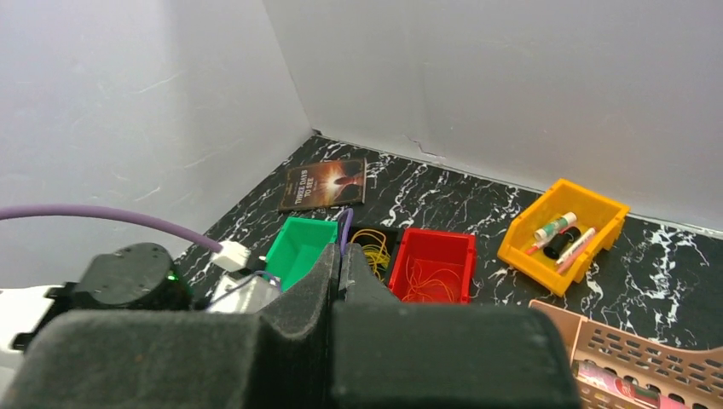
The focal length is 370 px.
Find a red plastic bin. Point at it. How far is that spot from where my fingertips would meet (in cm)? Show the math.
Where the fingertips would meet: at (342, 252), depth ≈ 14.9 cm
Red plastic bin: at (432, 272), depth ≈ 66.8 cm
Forward = object depth - fingertip depth = 66.8 - 14.9 = 51.9 cm
Right of the fingertips ≈ 13.5 cm
Down from the fingertips ≈ 9.8 cm
Straight-line distance = √(forward² + right² + down²) = √(51.9² + 13.5² + 9.8²) = 54.5 cm
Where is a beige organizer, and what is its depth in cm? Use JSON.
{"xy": [681, 371], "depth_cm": 44.3}
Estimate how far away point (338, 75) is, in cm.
90.3
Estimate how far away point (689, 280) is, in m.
0.559
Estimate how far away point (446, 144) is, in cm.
85.1
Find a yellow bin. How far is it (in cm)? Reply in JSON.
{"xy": [601, 213], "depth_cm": 62.3}
